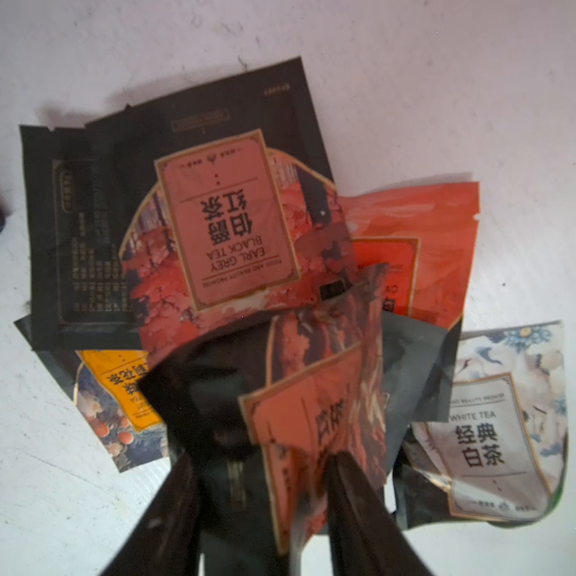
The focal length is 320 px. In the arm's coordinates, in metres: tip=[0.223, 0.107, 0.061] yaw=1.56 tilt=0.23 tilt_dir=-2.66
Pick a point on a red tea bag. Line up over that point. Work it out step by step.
Red tea bag: pixel (315, 414)
Going straight down, the gripper lands at: (278, 472)
Error right in the image ≈ 0.010 m
Error up in the image ≈ 0.026 m
Image right, in the arm's axes = (cos(yaw), sin(yaw)) = (cos(1.56), sin(1.56)) = (0.011, 1.000)
Image up, in the arm's axes = (-sin(yaw), cos(yaw)) = (-1.000, 0.011)
Move = error right * image right + error up * image up = 0.010 * (0.011, 1.000) + 0.026 * (-1.000, 0.011) = (-0.026, 0.010) m
Goal = tip + move = (0.223, 0.107) + (-0.026, 0.010) = (0.197, 0.117) m
Distance to move = sqrt((-0.026)^2 + 0.010^2) = 0.028 m
Lined up to begin with (within 0.02 m)? 0.028 >= 0.02, so no
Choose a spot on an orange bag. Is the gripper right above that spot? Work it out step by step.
Orange bag: pixel (120, 385)
Going straight down, the gripper lands at: (278, 472)
Error right in the image ≈ -0.081 m
Error up in the image ≈ -0.008 m (measured parallel to the ground, though from here the point appears above the landing spot)
Image right, in the arm's axes = (cos(yaw), sin(yaw)) = (cos(1.56), sin(1.56)) = (0.011, 1.000)
Image up, in the arm's axes = (-sin(yaw), cos(yaw)) = (-1.000, 0.011)
Move = error right * image right + error up * image up = -0.081 * (0.011, 1.000) + (-0.008) * (-1.000, 0.011) = (0.007, -0.081) m
Goal = tip + move = (0.223, 0.107) + (0.007, -0.081) = (0.230, 0.026) m
Distance to move = sqrt(0.007^2 + (-0.081)^2) = 0.081 m
Lined up (within 0.02 m)? 0.081 >= 0.02, so no
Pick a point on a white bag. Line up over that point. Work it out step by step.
White bag: pixel (485, 429)
Going straight down, the gripper lands at: (278, 472)
Error right in the image ≈ 0.085 m
Error up in the image ≈ -0.017 m (measured parallel to the ground, though from here the point appears above the landing spot)
Image right, in the arm's axes = (cos(yaw), sin(yaw)) = (cos(1.56), sin(1.56)) = (0.011, 1.000)
Image up, in the arm's axes = (-sin(yaw), cos(yaw)) = (-1.000, 0.011)
Move = error right * image right + error up * image up = 0.085 * (0.011, 1.000) + (-0.017) * (-1.000, 0.011) = (0.018, 0.085) m
Goal = tip + move = (0.223, 0.107) + (0.018, 0.085) = (0.241, 0.192) m
Distance to move = sqrt(0.018^2 + 0.085^2) = 0.087 m
Lined up to begin with (within 0.02 m)? 0.087 >= 0.02, so no
